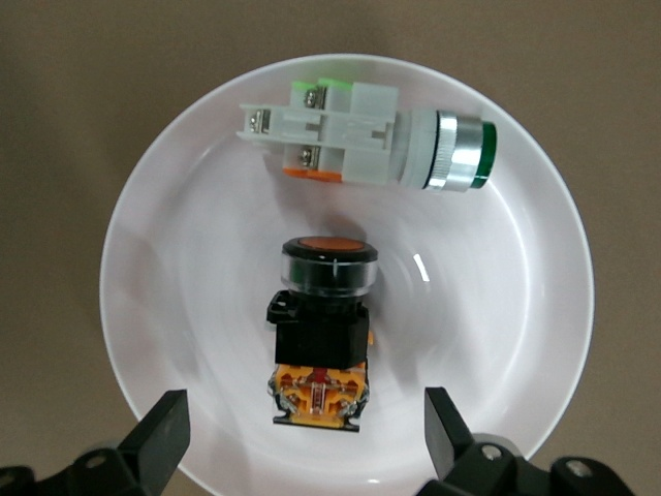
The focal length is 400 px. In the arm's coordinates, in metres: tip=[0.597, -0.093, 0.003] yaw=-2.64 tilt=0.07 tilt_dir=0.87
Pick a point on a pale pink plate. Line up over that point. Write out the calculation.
Pale pink plate: pixel (164, 237)
Going straight down, the gripper lands at: (306, 395)
Offset right in the image ≈ -0.057 m
Offset up in the image ≈ 0.064 m
Image right, in the arm's axes = (cos(yaw), sin(yaw)) = (cos(-2.64), sin(-2.64)) = (-0.877, -0.481)
Image up, in the arm's axes = (-sin(yaw), cos(yaw)) = (0.481, -0.877)
Move = offset right × image right + offset up × image up = -0.057 × (-0.877, -0.481) + 0.064 × (0.481, -0.877) = (0.081, -0.029) m
Goal = tip + move = (0.597, -0.093) + (0.081, -0.029) = (0.678, -0.122) m
Length of the move = √(0.081² + (-0.029)²) = 0.086 m
Lined up already (within 0.02 m)? 0.086 ≥ 0.02, so no
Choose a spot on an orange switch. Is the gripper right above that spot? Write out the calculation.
Orange switch: pixel (321, 331)
Going straight down, the gripper lands at: (306, 395)
Offset right in the image ≈ 0.008 m
Offset up in the image ≈ 0.034 m
Image right, in the arm's axes = (cos(yaw), sin(yaw)) = (cos(-2.64), sin(-2.64)) = (-0.877, -0.481)
Image up, in the arm's axes = (-sin(yaw), cos(yaw)) = (0.481, -0.877)
Move = offset right × image right + offset up × image up = 0.008 × (-0.877, -0.481) + 0.034 × (0.481, -0.877) = (0.009, -0.034) m
Goal = tip + move = (0.597, -0.093) + (0.009, -0.034) = (0.606, -0.127) m
Length of the move = √(0.009² + (-0.034)²) = 0.035 m
Lined up (within 0.02 m)? 0.035 ≥ 0.02, so no
